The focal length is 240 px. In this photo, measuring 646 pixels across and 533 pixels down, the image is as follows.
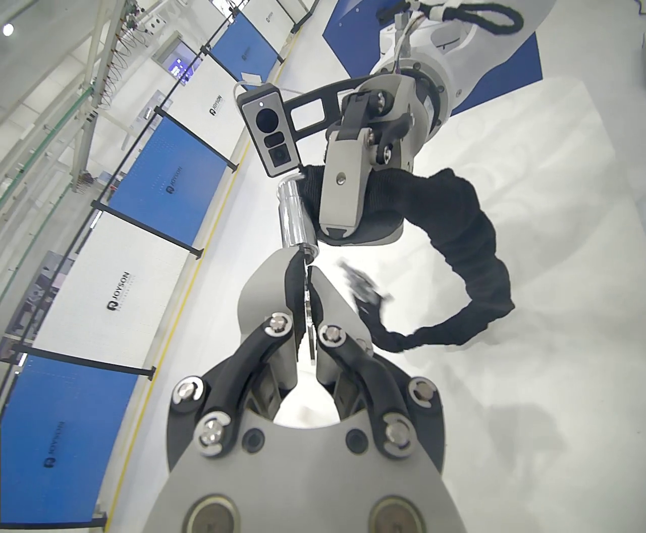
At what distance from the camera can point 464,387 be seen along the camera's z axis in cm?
27.5

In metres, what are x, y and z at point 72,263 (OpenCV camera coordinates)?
(-2.173, -0.061, 2.095)

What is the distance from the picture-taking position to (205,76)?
10.062ft

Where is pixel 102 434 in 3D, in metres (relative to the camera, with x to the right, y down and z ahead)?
(-2.003, 1.592, 2.158)

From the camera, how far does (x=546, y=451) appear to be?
0.673ft

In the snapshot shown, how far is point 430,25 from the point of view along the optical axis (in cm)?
18.2

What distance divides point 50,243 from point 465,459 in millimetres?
6531

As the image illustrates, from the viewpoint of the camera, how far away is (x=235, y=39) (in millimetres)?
3335

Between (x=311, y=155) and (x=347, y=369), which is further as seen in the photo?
(x=311, y=155)

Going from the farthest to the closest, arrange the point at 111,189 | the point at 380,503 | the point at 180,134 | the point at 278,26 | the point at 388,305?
the point at 278,26, the point at 180,134, the point at 111,189, the point at 388,305, the point at 380,503

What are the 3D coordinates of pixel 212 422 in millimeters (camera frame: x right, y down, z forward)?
(-25, 39, 60)

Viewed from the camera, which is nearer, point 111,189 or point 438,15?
point 438,15

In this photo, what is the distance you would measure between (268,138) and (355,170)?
11.6 centimetres

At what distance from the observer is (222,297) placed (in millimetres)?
1976

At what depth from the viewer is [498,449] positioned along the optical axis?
231mm

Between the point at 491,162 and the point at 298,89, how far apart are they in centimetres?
326.5

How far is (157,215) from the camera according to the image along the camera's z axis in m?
2.608

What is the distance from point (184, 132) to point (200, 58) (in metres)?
1.228

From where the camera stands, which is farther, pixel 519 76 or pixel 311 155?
pixel 311 155

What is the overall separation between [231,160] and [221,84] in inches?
40.77

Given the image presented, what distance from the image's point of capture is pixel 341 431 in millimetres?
62

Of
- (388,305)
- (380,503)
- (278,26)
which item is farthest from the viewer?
(278,26)

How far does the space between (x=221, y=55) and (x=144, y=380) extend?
4.238m
